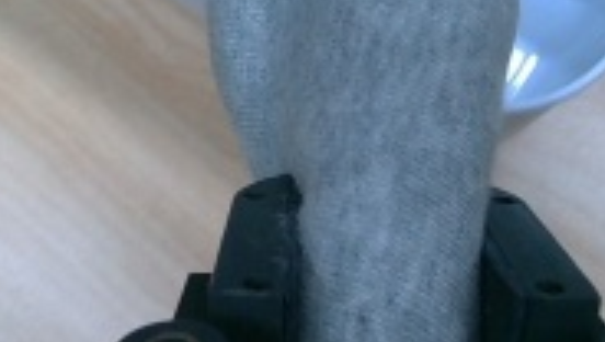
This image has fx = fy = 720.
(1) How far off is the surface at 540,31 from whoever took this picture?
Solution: 9.2 in
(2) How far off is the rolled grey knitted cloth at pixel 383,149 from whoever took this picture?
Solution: 3.2 in
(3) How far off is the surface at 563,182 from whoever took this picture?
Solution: 8.9 in
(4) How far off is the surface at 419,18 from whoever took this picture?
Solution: 3.3 in
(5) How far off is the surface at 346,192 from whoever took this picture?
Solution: 3.2 in
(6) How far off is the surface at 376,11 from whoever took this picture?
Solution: 3.3 in
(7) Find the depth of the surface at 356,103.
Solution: 3.3 in
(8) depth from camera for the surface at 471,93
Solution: 3.3 in
